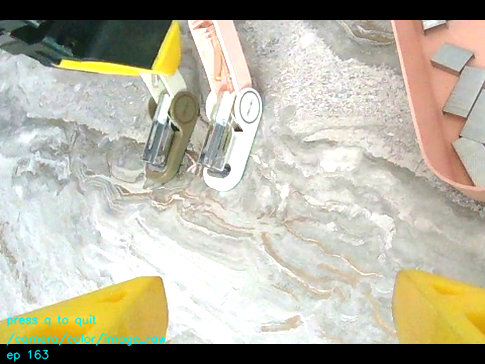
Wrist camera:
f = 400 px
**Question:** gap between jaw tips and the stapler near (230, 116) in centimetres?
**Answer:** 16.6 cm

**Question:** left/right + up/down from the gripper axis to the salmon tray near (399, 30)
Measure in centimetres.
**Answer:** right: 5.8 cm / up: 4.0 cm

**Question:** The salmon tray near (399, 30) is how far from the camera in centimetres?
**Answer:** 18.6 cm

